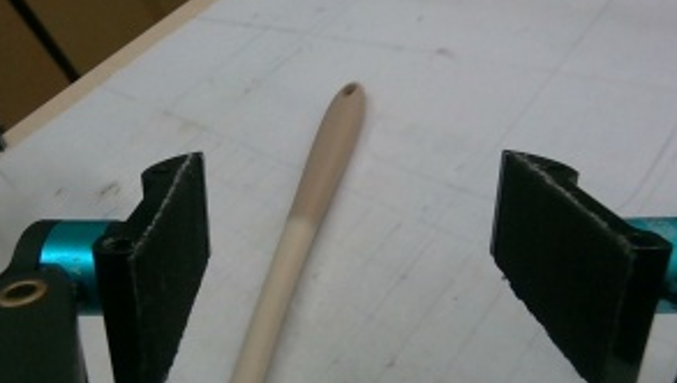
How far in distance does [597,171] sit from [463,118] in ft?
0.254

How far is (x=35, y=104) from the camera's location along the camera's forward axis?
5.825ft

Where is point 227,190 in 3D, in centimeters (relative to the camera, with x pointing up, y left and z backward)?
(0.1, 6.9, -30.8)

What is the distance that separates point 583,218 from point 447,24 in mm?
310

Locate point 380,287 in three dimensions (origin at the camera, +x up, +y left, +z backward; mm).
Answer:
(-42, -18, -227)

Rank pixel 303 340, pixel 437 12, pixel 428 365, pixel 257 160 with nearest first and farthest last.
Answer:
pixel 428 365
pixel 303 340
pixel 257 160
pixel 437 12

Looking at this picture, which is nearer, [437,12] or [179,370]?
[179,370]

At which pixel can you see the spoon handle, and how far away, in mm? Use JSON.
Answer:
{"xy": [306, 208], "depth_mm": 255}

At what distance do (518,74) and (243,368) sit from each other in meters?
0.221

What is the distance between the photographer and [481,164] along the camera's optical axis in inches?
10.16

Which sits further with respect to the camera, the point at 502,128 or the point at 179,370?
the point at 502,128

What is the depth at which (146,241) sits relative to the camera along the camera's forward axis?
0.068 meters

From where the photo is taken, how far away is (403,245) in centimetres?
23.9

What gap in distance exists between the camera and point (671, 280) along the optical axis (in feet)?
0.253

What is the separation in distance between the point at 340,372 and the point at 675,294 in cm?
14.9

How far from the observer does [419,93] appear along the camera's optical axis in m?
0.315

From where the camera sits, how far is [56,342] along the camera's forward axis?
0.053 m

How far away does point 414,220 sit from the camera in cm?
24.7
